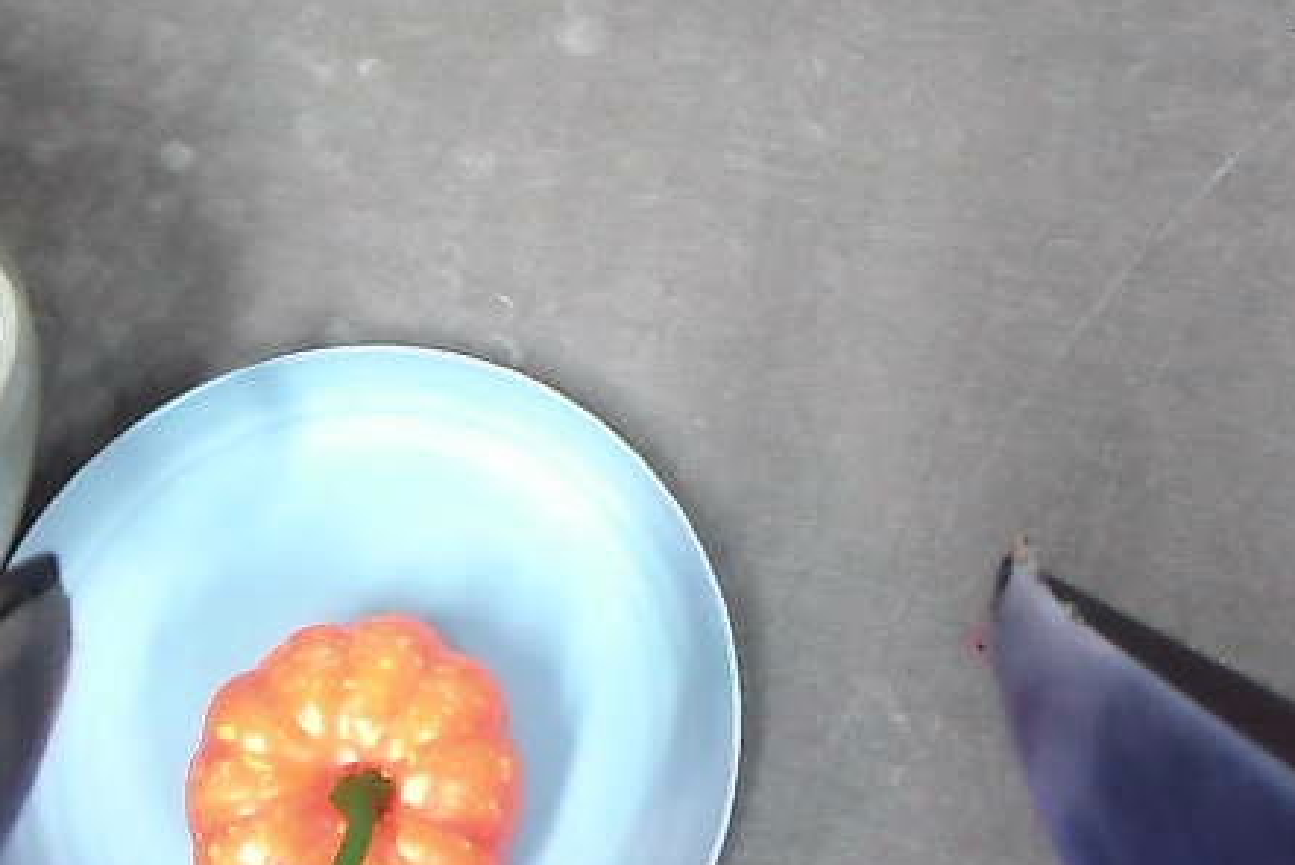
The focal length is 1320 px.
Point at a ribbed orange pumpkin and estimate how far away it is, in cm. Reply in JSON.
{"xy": [358, 790], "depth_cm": 29.5}
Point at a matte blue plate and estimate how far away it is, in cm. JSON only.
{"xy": [543, 520], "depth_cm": 38.0}
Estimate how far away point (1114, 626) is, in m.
0.113
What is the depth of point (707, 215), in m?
0.433
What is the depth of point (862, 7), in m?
0.472
